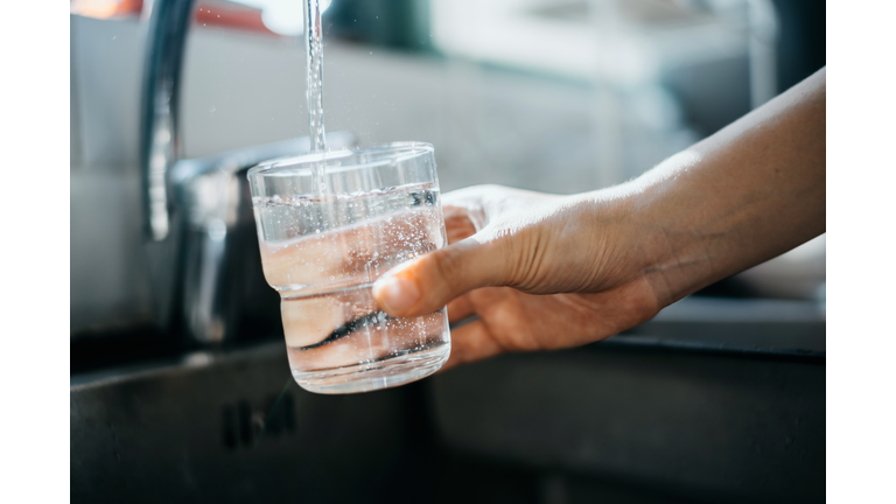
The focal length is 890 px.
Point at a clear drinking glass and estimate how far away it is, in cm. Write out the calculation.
Location: (349, 261)
Edges: (340, 152), (363, 390)
Size in pixels = √((363 - 340)² + (390 - 152)²) = 239 px
Actual size ≈ 10.0 cm
Distance from the camera = focal length × actual size / size in pixels = 890 × 10.0 / 239 = 37.2 cm
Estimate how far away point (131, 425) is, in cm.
49.6
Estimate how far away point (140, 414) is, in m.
0.503
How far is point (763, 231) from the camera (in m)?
0.479
